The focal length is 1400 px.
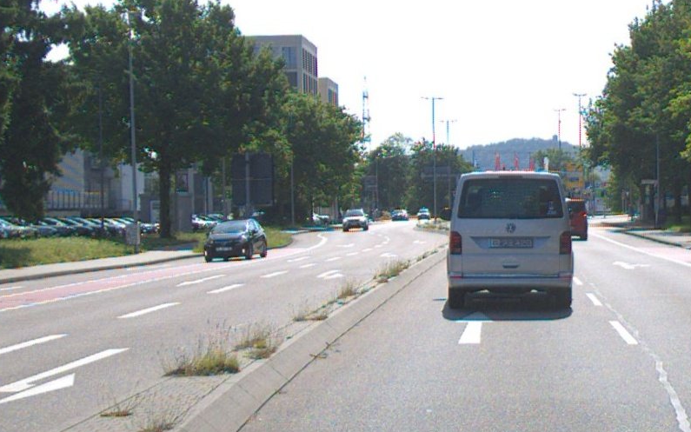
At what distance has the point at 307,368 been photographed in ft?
42.2

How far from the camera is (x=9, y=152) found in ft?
176

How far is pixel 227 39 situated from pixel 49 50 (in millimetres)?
25043

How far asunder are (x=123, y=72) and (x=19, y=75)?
96.4 feet

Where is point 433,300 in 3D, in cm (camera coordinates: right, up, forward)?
(139, -127, 2212)

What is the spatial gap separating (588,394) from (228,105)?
68211 mm

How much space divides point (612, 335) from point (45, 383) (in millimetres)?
6461

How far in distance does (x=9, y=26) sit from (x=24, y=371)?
107 ft

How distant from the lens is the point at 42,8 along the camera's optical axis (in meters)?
54.6

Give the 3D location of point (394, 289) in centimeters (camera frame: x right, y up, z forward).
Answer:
(86, -121, 2458)

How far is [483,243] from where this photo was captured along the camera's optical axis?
769 inches

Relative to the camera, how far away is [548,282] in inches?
761

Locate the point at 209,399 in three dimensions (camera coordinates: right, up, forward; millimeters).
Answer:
(-878, -1148, 9440)

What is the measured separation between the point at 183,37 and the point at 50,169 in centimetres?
2355

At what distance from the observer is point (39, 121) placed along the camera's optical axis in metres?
54.6

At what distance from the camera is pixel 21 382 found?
43.6ft

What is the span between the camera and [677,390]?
11.2m

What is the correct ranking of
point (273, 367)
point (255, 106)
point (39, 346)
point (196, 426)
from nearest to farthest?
1. point (196, 426)
2. point (273, 367)
3. point (39, 346)
4. point (255, 106)

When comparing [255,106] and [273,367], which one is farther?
[255,106]

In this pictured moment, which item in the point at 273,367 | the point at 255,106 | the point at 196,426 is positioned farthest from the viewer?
the point at 255,106

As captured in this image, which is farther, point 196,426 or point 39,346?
point 39,346

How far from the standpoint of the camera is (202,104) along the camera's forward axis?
249ft
